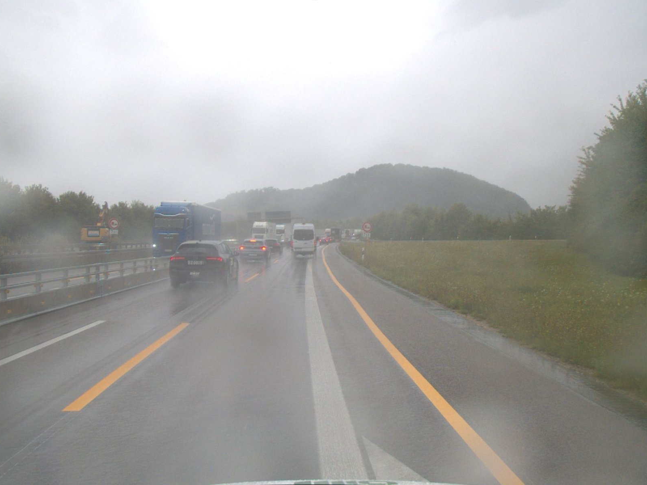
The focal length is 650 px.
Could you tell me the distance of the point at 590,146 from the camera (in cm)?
5761

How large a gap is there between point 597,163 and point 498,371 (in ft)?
122

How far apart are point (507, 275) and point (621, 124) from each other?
1896cm

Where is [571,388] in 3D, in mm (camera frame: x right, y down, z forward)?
(2596, 1451, 6877)

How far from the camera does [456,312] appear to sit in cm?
1473

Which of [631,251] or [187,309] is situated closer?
[187,309]

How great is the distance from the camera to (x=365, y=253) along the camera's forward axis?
147ft

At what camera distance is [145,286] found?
71.7 ft

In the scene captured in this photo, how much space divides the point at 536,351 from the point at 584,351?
1056mm

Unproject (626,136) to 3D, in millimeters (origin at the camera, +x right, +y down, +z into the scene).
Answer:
(18844, -6286, 40907)

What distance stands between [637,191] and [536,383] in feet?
93.7

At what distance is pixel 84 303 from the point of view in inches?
618

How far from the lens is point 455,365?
7.92 m

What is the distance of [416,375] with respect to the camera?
7.44 metres

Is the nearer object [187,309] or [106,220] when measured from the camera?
[187,309]

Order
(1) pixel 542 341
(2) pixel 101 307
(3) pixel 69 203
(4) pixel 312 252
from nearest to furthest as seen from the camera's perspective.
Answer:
1. (1) pixel 542 341
2. (2) pixel 101 307
3. (3) pixel 69 203
4. (4) pixel 312 252

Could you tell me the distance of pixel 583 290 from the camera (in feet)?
69.1

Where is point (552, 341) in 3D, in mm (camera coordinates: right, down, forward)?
(3363, 1391, 9681)

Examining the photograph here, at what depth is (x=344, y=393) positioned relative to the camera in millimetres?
6535

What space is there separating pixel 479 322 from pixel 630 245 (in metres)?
19.6

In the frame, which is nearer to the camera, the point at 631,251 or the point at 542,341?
the point at 542,341

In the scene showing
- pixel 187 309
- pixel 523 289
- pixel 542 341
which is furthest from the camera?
pixel 523 289

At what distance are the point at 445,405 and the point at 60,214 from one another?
44.5 m
